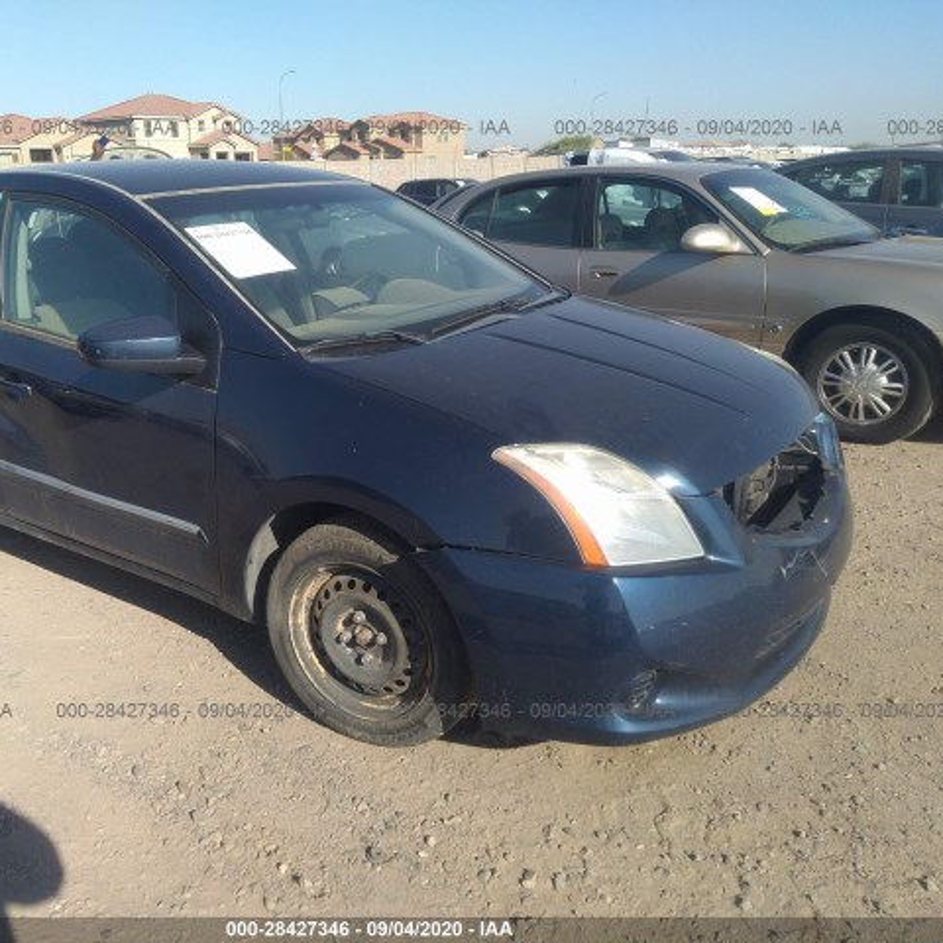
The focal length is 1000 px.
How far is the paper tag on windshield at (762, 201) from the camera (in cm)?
596.9
